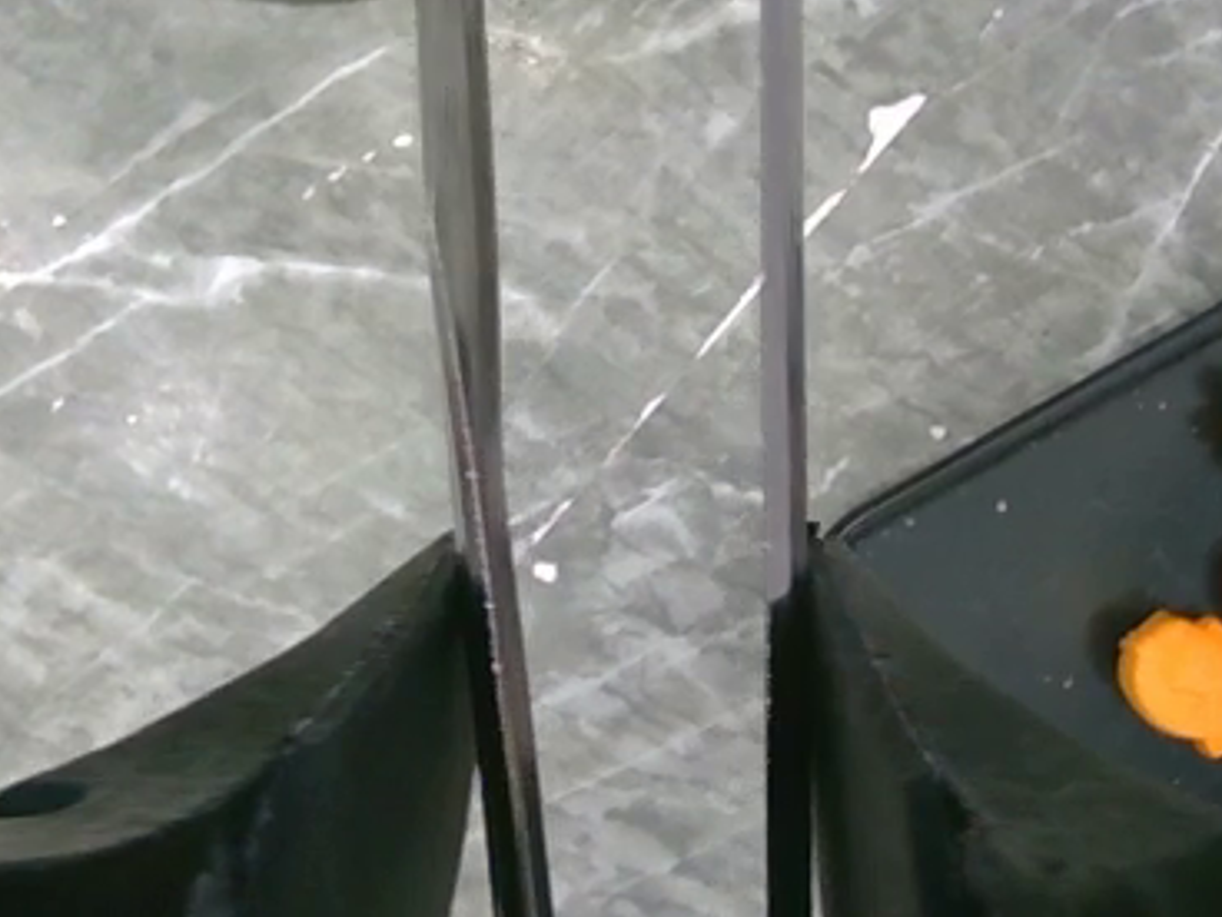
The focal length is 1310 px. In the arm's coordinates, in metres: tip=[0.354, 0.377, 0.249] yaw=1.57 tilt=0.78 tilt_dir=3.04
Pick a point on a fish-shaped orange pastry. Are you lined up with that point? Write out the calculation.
Fish-shaped orange pastry: at (1210, 689)
Spot straight below the gripper: (597, 381)
Error right in the image ≈ 0.181 m
Error up in the image ≈ -0.092 m
Image right, in the arm's axes = (cos(yaw), sin(yaw)) = (cos(1.57), sin(1.57)) = (0.001, 1.000)
Image up, in the arm's axes = (-sin(yaw), cos(yaw)) = (-1.000, 0.001)
Move = error right * image right + error up * image up = 0.181 * (0.001, 1.000) + (-0.092) * (-1.000, 0.001) = (0.092, 0.181) m
Target = tip + move = (0.354, 0.377) + (0.092, 0.181) = (0.446, 0.558) m
Distance to move = sqrt(0.092^2 + 0.181^2) = 0.203 m
Lined up (within 0.02 m)? 0.203 >= 0.02, so no
